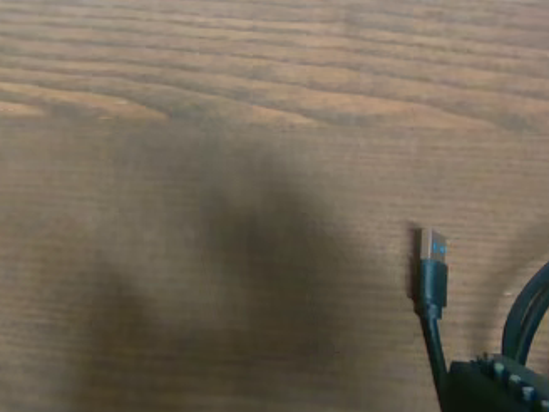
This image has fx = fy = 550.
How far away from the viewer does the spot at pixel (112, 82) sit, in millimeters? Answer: From the lens, the spot at pixel (112, 82) is about 272mm away.
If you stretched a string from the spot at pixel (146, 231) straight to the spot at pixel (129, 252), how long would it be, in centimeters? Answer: From the spot at pixel (146, 231) to the spot at pixel (129, 252) it is 1.2cm.
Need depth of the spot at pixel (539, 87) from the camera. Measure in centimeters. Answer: Along the camera's viewing axis, the spot at pixel (539, 87) is 29.3cm out.
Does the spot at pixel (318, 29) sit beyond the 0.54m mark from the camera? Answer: no
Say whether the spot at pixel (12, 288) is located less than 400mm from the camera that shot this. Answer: yes
